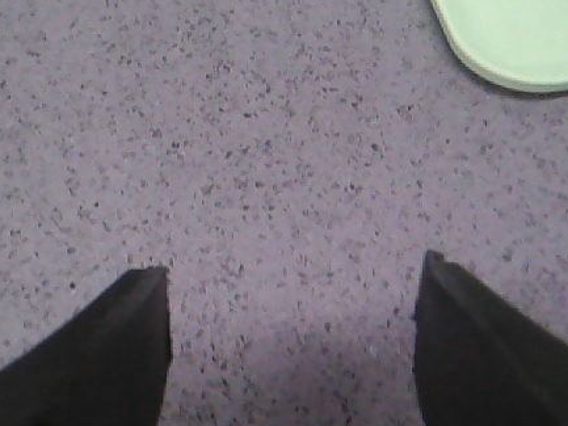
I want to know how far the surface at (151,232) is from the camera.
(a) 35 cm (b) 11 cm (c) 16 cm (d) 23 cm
d
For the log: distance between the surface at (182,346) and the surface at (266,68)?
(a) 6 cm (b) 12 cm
b
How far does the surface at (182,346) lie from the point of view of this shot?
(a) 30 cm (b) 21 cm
b
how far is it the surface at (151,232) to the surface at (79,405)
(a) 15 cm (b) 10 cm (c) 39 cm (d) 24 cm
a
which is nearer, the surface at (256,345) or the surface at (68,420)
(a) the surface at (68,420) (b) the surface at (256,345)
a
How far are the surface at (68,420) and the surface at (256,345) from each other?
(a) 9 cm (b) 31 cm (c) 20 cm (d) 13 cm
d
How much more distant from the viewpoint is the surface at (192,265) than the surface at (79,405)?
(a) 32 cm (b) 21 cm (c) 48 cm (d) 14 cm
d
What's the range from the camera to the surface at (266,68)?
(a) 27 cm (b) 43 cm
a
